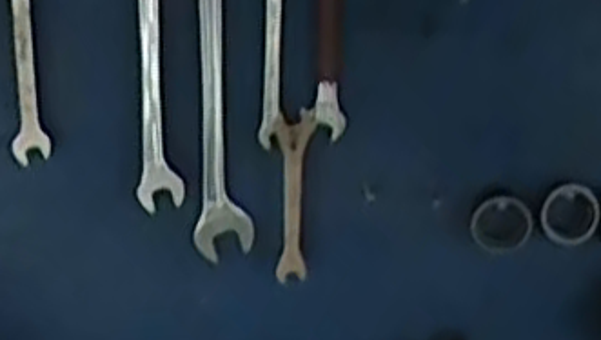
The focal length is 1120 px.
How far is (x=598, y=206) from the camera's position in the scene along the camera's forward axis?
0.770 m

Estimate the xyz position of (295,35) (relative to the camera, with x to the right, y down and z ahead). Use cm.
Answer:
(-0.4, -8.7, 72.6)

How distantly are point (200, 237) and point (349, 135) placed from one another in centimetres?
12.2

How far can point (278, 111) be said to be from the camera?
28.92 inches

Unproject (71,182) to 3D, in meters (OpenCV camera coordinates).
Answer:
(-0.149, 0.008, 0.728)

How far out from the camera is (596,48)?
3.060ft

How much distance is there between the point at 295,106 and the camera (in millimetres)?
735

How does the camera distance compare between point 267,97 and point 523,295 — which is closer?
point 267,97

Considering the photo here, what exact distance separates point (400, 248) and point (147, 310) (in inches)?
7.49

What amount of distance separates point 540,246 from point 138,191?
0.281 m

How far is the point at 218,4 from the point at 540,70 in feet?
1.429

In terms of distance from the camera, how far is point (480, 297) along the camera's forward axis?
2.758ft

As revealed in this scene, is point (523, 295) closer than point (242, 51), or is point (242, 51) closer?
point (242, 51)

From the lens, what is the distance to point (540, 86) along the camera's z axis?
1.065 metres

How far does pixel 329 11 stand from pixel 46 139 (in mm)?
201

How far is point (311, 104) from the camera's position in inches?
28.98

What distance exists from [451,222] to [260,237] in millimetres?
135

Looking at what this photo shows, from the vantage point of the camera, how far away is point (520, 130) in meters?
1.161

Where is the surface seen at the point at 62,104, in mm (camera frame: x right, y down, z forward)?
(-152, -42, 713)

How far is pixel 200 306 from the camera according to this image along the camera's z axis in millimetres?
784
